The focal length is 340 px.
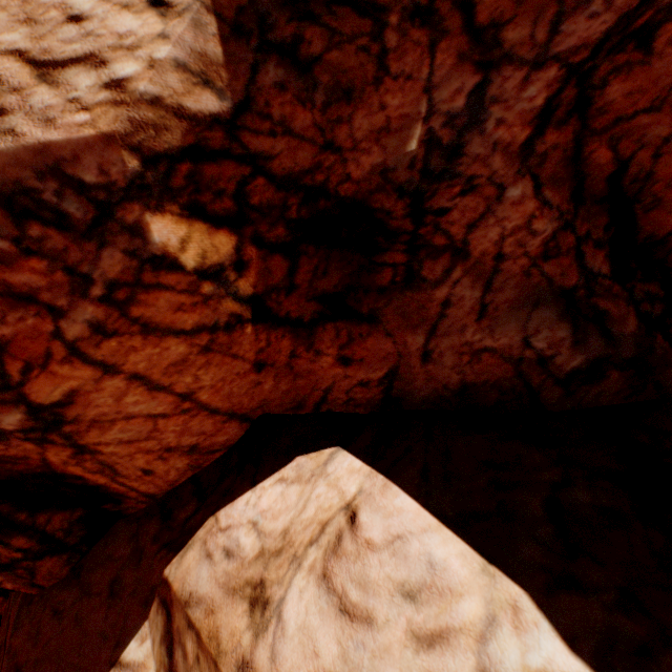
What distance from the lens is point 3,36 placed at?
11.8 feet

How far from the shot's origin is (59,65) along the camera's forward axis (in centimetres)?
344

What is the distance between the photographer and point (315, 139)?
4.07 m

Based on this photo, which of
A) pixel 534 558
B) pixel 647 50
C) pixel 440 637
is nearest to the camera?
pixel 440 637

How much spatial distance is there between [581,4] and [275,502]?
22.3 feet

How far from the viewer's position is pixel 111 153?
10.7 ft

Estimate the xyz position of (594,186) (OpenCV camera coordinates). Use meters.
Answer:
(3.20, -1.85, 4.16)

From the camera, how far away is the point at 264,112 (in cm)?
396

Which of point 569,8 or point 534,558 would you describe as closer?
point 534,558

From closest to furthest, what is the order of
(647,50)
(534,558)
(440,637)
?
(440,637), (534,558), (647,50)

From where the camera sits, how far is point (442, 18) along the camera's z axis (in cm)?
392

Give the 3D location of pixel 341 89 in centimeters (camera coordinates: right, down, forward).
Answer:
(7, -293, 400)

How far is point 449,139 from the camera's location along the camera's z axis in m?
4.08

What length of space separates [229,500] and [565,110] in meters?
6.37

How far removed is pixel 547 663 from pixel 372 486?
73.3 inches

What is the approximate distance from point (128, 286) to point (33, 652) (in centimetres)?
543

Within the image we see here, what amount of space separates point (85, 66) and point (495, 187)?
464 cm

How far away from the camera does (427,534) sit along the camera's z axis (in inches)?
124

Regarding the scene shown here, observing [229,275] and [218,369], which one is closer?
[229,275]

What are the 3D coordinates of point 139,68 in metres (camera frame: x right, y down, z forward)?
(-1.99, -2.70, 3.39)

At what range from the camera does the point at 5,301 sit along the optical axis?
346 centimetres

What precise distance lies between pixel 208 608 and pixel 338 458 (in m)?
2.07
